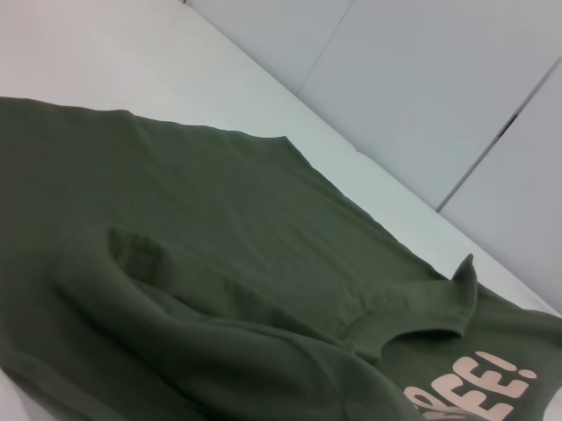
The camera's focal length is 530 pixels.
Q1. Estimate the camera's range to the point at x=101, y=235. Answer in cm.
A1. 33.8

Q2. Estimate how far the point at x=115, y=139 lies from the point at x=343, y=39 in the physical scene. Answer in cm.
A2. 67.4

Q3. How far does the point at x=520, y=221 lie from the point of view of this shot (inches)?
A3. 34.0

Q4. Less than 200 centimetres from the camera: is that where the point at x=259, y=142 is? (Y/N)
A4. Y

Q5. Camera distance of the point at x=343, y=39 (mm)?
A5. 1032

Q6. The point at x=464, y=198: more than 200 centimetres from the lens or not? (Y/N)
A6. N

